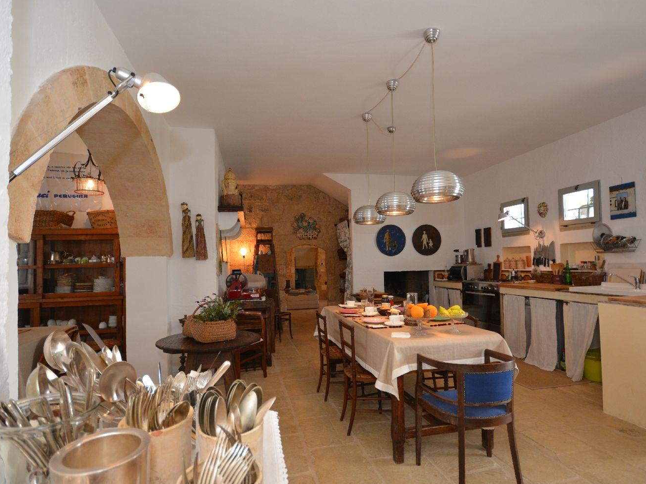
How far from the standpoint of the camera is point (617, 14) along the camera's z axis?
280 centimetres

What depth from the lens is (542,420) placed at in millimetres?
3332

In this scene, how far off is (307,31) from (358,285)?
216 inches

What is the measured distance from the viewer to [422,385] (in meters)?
2.62

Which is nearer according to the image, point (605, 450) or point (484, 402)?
point (484, 402)

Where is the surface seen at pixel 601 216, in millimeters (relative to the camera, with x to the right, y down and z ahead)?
(3723, -343, 5019)

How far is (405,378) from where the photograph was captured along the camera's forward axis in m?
4.54

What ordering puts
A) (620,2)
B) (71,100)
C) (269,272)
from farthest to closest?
1. (269,272)
2. (620,2)
3. (71,100)

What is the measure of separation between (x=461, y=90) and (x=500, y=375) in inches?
119

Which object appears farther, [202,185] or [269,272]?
[269,272]

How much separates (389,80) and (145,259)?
338 centimetres

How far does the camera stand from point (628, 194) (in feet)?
15.3

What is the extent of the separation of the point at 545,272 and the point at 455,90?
10.8 feet

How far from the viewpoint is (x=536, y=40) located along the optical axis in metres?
3.13

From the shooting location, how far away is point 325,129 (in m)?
5.19

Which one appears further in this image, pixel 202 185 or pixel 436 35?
pixel 202 185

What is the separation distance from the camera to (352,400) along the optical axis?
317 cm

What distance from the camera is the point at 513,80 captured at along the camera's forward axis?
12.6 feet

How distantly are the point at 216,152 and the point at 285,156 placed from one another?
1403 mm

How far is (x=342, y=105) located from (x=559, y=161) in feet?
11.8

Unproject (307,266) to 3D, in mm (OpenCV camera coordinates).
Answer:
(-627, 1006, 15496)

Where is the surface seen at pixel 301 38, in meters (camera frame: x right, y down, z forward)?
(-0.17, -1.61, 3.03)

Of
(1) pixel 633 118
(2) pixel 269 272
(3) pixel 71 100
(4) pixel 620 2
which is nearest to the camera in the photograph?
(3) pixel 71 100
